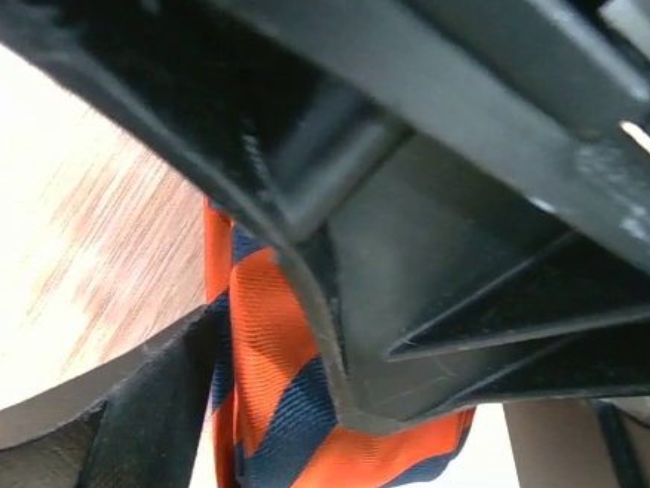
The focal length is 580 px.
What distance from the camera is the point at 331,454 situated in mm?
122

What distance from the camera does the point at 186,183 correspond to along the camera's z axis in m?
0.153

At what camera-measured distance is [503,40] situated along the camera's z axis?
32 millimetres

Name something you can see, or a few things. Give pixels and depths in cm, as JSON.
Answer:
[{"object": "roll", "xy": [273, 393], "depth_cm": 10.8}]

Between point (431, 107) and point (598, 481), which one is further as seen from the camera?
point (598, 481)

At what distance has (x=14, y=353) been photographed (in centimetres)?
14.8

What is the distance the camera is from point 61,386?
96 millimetres

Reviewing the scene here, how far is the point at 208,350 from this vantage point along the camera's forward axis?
142 millimetres

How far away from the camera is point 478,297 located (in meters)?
0.079

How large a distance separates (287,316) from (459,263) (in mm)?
43

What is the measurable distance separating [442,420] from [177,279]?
7.6 cm

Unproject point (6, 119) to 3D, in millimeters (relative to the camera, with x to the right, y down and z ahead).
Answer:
(-76, -30, 146)

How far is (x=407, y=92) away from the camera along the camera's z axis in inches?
1.39

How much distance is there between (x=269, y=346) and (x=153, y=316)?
0.188 ft

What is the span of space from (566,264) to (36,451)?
66mm

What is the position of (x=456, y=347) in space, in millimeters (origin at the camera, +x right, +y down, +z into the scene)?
(19, 15, 81)

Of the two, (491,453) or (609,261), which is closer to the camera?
(609,261)
